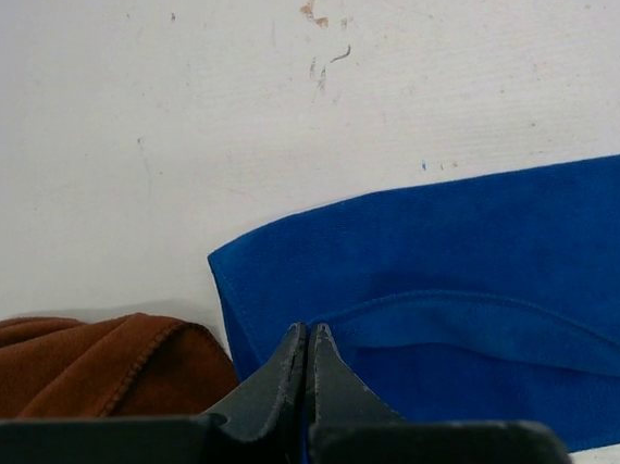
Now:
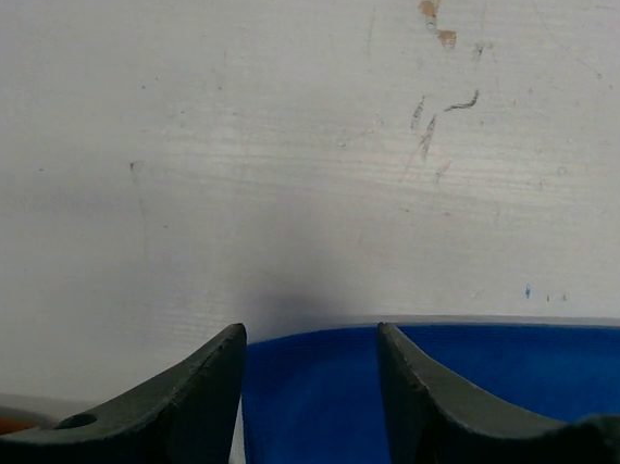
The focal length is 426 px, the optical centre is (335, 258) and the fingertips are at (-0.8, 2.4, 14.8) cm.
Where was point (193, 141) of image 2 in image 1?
[174, 118]
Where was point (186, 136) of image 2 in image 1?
[170, 116]
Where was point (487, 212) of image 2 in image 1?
[376, 117]
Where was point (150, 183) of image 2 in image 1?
[151, 148]
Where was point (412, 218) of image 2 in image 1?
[323, 133]
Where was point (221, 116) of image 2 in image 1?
[190, 100]
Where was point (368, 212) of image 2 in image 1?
[292, 136]
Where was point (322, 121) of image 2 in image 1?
[252, 88]
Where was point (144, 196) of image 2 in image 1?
[147, 157]
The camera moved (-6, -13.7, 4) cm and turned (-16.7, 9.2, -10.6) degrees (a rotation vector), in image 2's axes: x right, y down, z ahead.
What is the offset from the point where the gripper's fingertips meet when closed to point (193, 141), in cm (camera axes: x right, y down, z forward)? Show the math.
In image 1: (174, 118)
Lens distortion: small
Corrected for the turn = (174, 118) rotated by (16.7, -9.2, 10.6) degrees = (102, -103)
Parallax in y = -103 − 141 = -244 px
Pixels from centre = -103 − 258 = -361 px
Depth = (focal length × move down − pixels from centre × move ahead) ÷ parallax = (426 × (-13.7) − (-361) × 4) ÷ (-244) = (-5836.2 − (-1444)) ÷ (-244) = -4392.2 ÷ (-244) = 18.0 cm
Right of the camera = (x − centre x) × depth ÷ focal length = (193 − 335) × 18.0 ÷ 426 = -6.0 cm
Down from the camera = (y − centre y) × depth ÷ focal length = (141 − 258) × 18.0 ÷ 426 = -4.9 cm
From the fingertips = (right, down, depth) − fingertips = (-6.0, -4.9, 18.0) − (-0.8, 2.4, 14.8) = (-5.2, -7.3, 3.2) cm
Would the fingertips close on that exact spot? no
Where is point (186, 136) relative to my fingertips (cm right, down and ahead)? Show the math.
In image 1: (170, 116)
Lens distortion: small
Corrected for the turn = (170, 116) rotated by (16.7, -9.2, 10.6) degrees = (97, -108)
Parallax in y = -108 − 136 = -244 px
Pixels from centre = -108 − 258 = -366 px
Depth = (focal length × move down − pixels from centre × move ahead) ÷ parallax = (426 × (-13.7) − (-366) × 4) ÷ (-244) = (-5836.2 − (-1464)) ÷ (-244) = -4372.2 ÷ (-244) = 17.9 cm
Right of the camera = (x − centre x) × depth ÷ focal length = (186 − 335) × 17.9 ÷ 426 = -6.3 cm
Down from the camera = (y − centre y) × depth ÷ focal length = (136 − 258) × 17.9 ÷ 426 = -5.1 cm
From the fingertips = (right, down, depth) − fingertips = (-6.3, -5.1, 17.9) − (-0.8, 2.4, 14.8) = (-5.5, -7.5, 3.1) cm
Would the fingertips close on that exact spot? no
